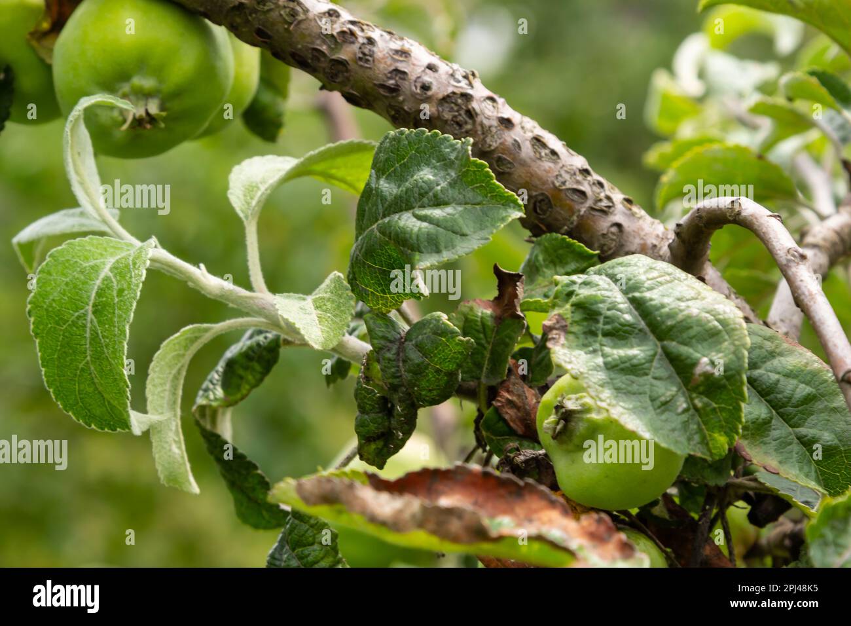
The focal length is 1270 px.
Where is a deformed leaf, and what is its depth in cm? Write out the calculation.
Position in the image: (462, 516)
Edge pixels: (275, 486), (646, 557)
Size in the image = sqrt((646 - 275)**2 + (557 - 486)**2) = 378 px
Real size ~ 8.5 cm
Depth = focal length * real size / size in the image = 1270 * 8.5 / 378 = 28.6 cm
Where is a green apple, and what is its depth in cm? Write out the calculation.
Position in the image: (600, 450)
Edge pixels: (541, 403), (658, 496)
Size in the image = sqrt((658 - 541)**2 + (496 - 403)**2) = 149 px
Real size ~ 3.8 cm
Depth = focal length * real size / size in the image = 1270 * 3.8 / 149 = 32.4 cm
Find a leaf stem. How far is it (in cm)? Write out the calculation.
Position in the image: (254, 257)
Edge pixels: (249, 219), (260, 292)
Size in the image = sqrt((260 - 249)**2 + (292 - 219)**2) = 74 px
Real size ~ 2.3 cm
Depth = focal length * real size / size in the image = 1270 * 2.3 / 74 = 39.5 cm
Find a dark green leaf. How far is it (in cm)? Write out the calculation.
Position in the image: (657, 351)
Edge pixels: (560, 277), (739, 432)
Size in the image = sqrt((739 - 560)**2 + (432 - 277)**2) = 237 px
Real size ~ 5.8 cm
Depth = focal length * real size / size in the image = 1270 * 5.8 / 237 = 31.1 cm
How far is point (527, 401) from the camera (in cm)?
35.8
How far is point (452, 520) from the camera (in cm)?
28.0
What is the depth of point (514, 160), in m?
0.39
